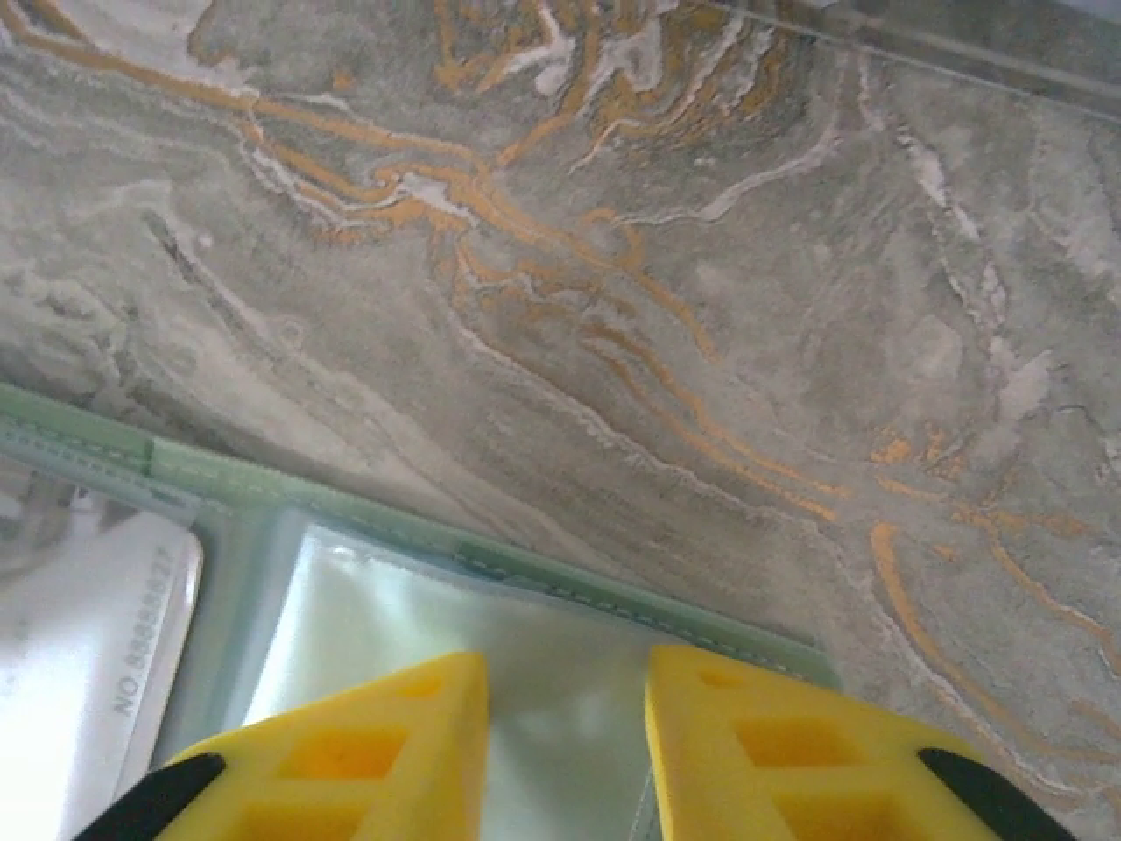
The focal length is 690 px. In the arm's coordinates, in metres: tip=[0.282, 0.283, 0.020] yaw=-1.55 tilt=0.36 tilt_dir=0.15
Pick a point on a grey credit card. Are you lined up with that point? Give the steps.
Grey credit card: at (98, 573)
Going straight down, the gripper lands at: (571, 669)
Gap right in the image ≈ -0.067 m
Gap up in the image ≈ 0.014 m
Image right, in the arm's axes = (cos(yaw), sin(yaw)) = (cos(-1.55), sin(-1.55)) = (0.021, -1.000)
Image up, in the arm's axes = (-sin(yaw), cos(yaw)) = (1.000, 0.021)
Move = gap right × image right + gap up × image up = -0.067 × (0.021, -1.000) + 0.014 × (1.000, 0.021) = (0.013, 0.067) m
Goal = tip + move = (0.282, 0.283) + (0.013, 0.067) = (0.295, 0.350) m
Distance to move = √(0.013² + 0.067²) = 0.068 m
Lined up (within 0.02 m)? 0.068 ≥ 0.02, so no
